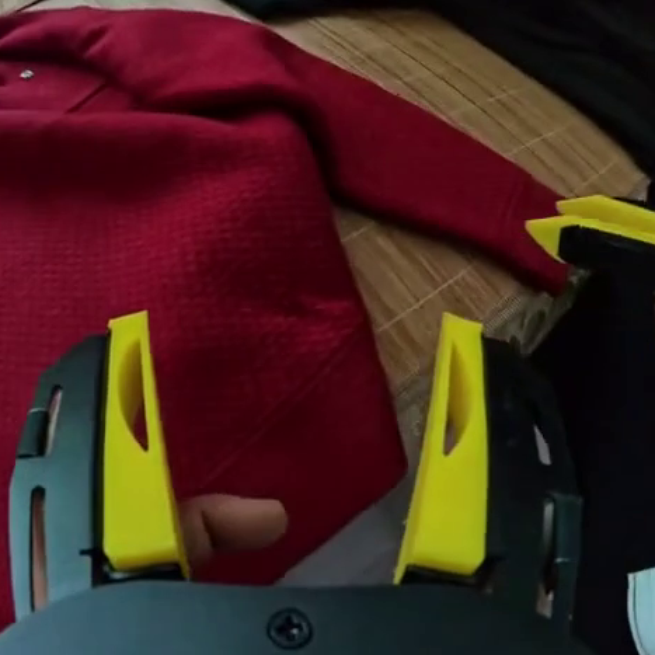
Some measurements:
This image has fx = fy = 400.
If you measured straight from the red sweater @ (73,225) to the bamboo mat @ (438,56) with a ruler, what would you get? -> 40.6 cm
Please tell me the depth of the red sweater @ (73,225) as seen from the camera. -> 21.4 cm
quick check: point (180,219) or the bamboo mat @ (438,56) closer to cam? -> Point (180,219)
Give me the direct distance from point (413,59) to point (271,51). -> 17.8 cm
